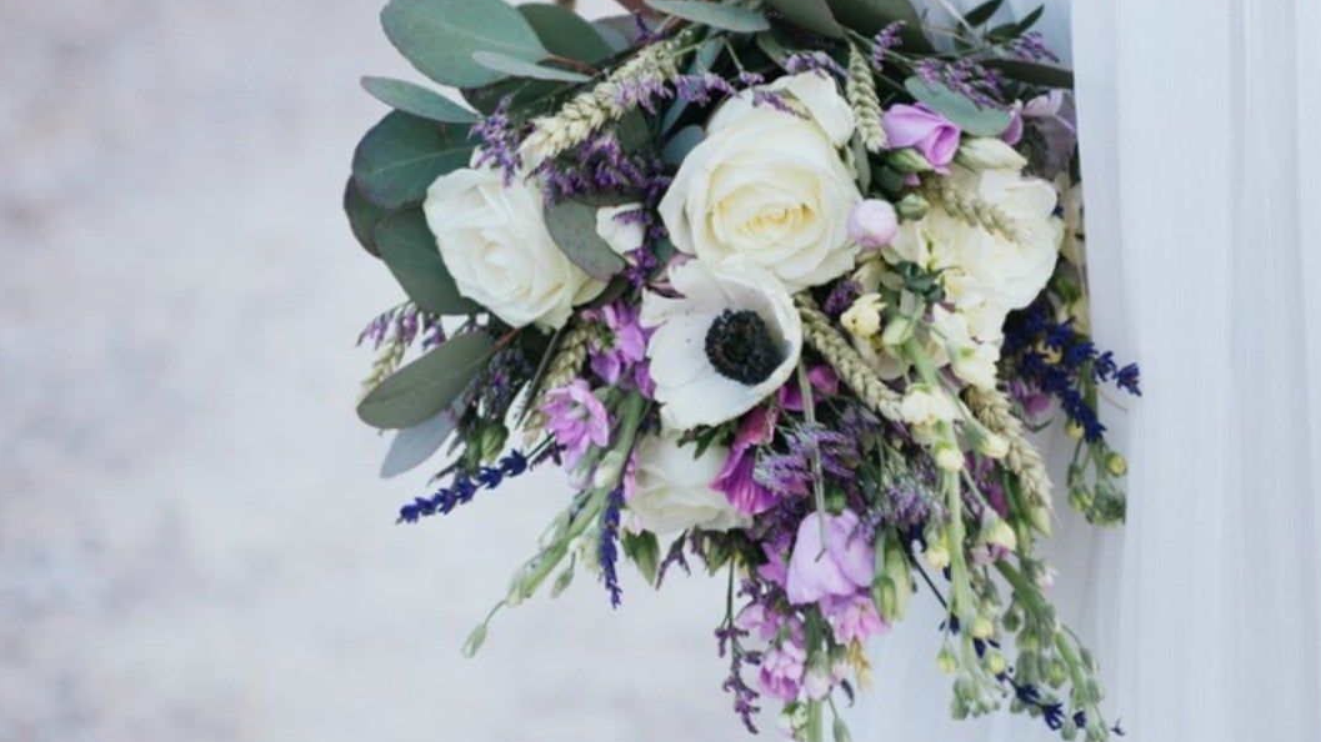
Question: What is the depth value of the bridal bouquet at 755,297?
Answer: ~104.9 cm

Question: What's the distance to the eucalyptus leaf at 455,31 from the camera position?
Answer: ~111.5 cm

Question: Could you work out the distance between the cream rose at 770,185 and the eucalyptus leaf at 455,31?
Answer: ~14.2 cm

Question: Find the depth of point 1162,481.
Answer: ~108.0 cm

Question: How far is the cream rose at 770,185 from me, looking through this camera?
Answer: ~104.3 cm

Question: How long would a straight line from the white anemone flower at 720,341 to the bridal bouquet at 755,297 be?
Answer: ~2.1 cm

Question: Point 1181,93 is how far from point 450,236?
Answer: ~25.2 cm

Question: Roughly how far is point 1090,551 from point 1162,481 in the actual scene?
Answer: ~6.6 cm

